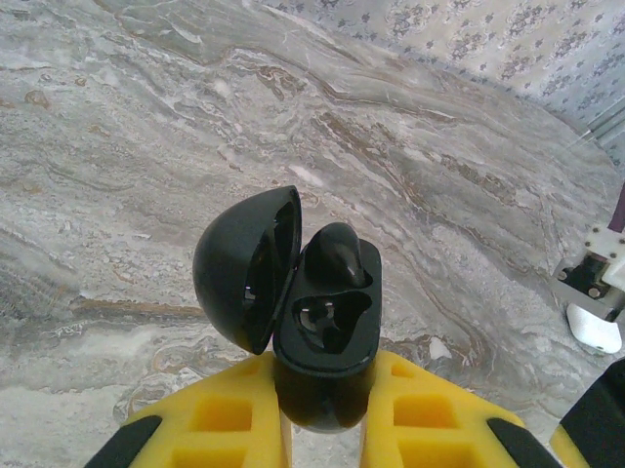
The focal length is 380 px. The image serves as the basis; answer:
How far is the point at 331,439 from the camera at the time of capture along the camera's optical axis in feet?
0.748

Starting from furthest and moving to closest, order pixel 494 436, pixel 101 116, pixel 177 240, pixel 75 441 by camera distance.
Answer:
pixel 101 116, pixel 177 240, pixel 75 441, pixel 494 436

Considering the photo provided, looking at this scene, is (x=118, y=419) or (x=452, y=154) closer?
(x=118, y=419)

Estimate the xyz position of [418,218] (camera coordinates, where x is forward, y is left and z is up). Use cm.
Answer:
(37.0, -10.4, 1.5)

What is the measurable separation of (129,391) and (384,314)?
180 millimetres

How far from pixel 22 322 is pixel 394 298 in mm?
241

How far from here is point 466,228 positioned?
0.397 metres

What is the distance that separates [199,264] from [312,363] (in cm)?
2.8

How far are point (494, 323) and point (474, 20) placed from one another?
1.426 feet

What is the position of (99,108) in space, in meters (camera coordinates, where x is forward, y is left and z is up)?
(0.274, 0.153, 0.091)

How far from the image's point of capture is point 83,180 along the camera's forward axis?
24.2 cm

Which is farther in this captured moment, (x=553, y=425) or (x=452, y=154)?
(x=452, y=154)

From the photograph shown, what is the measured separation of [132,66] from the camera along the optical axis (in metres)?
0.309

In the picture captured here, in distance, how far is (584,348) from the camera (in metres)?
0.384

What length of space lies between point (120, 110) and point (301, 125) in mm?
156

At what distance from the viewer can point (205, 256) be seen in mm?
73

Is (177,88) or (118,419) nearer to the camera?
(118,419)

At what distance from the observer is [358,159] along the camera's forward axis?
37.6 cm

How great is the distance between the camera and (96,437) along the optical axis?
0.592 feet

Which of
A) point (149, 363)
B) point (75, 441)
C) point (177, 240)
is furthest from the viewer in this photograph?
point (177, 240)

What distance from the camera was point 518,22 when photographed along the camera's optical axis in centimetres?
55.2

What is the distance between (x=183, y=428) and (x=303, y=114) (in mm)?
347

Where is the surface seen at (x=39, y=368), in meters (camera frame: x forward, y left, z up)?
(0.184, 0.132, -0.065)
